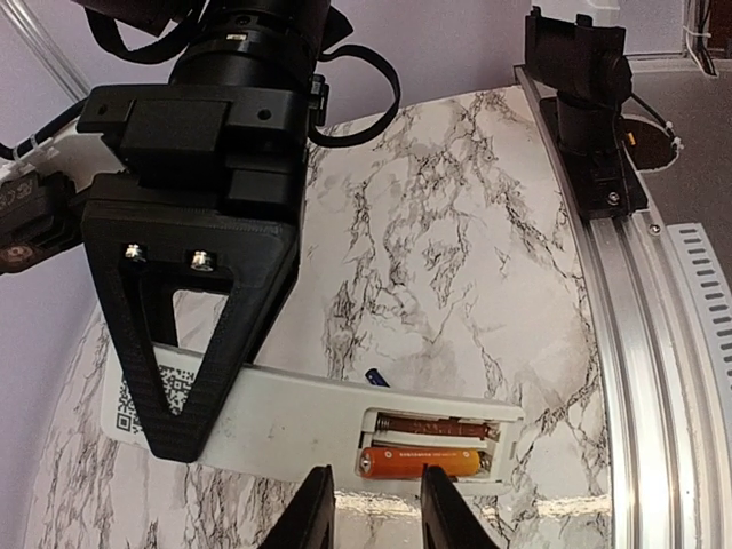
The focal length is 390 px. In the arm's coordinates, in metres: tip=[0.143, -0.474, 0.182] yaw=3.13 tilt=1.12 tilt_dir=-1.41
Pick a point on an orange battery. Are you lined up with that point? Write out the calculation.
Orange battery: at (380, 462)
Where the gripper would land, going straight down: (408, 494)
Gap right in the image ≈ -0.005 m
Gap up in the image ≈ 0.010 m
Image right, in the arm's axes = (cos(yaw), sin(yaw)) = (cos(3.13), sin(3.13)) = (-1.000, 0.012)
Image up, in the arm's axes = (-sin(yaw), cos(yaw)) = (-0.012, -1.000)
Move = gap right · image right + gap up · image up = -0.005 · (-1.000, 0.012) + 0.010 · (-0.012, -1.000) = (0.005, -0.010) m
Goal = tip + move = (0.143, -0.474) + (0.005, -0.010) = (0.148, -0.484) m
Distance to move = √(0.005² + (-0.010)²) = 0.011 m
Lined up (within 0.02 m)? 0.011 < 0.02, so yes
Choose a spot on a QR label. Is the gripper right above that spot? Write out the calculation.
QR label: at (176, 380)
Where the gripper would land, going straight down: (408, 494)
Gap right in the image ≈ -0.058 m
Gap up in the image ≈ 0.027 m
Image right, in the arm's axes = (cos(yaw), sin(yaw)) = (cos(3.13), sin(3.13)) = (-1.000, 0.012)
Image up, in the arm's axes = (-sin(yaw), cos(yaw)) = (-0.012, -1.000)
Move = gap right · image right + gap up · image up = -0.058 · (-1.000, 0.012) + 0.027 · (-0.012, -1.000) = (0.058, -0.028) m
Goal = tip + move = (0.143, -0.474) + (0.058, -0.028) = (0.201, -0.502) m
Distance to move = √(0.058² + (-0.028)²) = 0.064 m
Lined up (within 0.02 m)? 0.064 ≥ 0.02, so no
